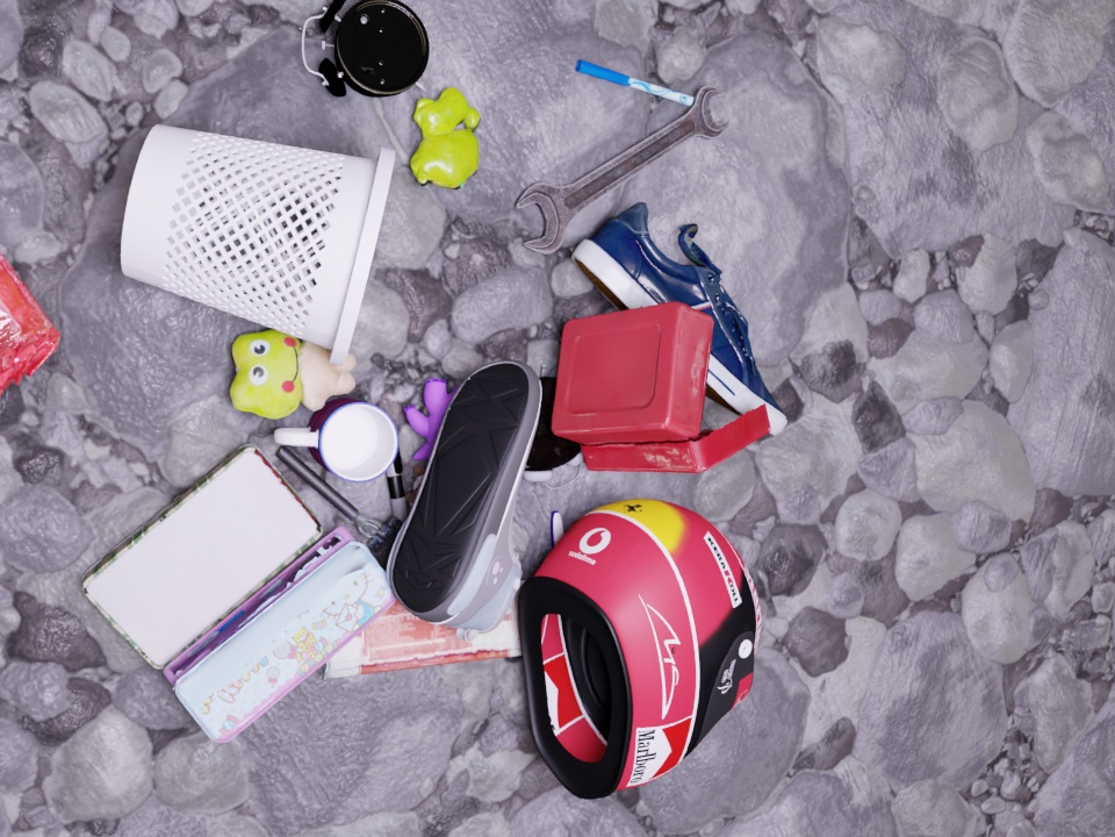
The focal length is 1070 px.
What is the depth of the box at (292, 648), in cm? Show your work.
Edge pixels: (187, 711), (376, 559)
Actual span ≈ 22.6 cm
Apparent span = √((376 - 187)² + (711 - 559)²) = 243 px
Distance from the camera = focal length × actual span / apparent span = 1070 × 22.6 / 243 = 99.5 cm
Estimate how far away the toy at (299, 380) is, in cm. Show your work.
Edge pixels: (231, 382), (354, 382)
Actual span ≈ 11.6 cm
Apparent span = 354 - 231 = 123 px
Distance from the camera = focal length × actual span / apparent span = 1070 × 11.6 / 123 = 100.9 cm
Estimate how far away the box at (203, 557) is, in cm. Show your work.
Edge pixels: (114, 628), (289, 484)
Actual span ≈ 21.3 cm
Apparent span = √((289 - 114)² + (628 - 484)²) = 227 px
Distance from the camera = focal length × actual span / apparent span = 1070 × 21.3 / 227 = 100.4 cm
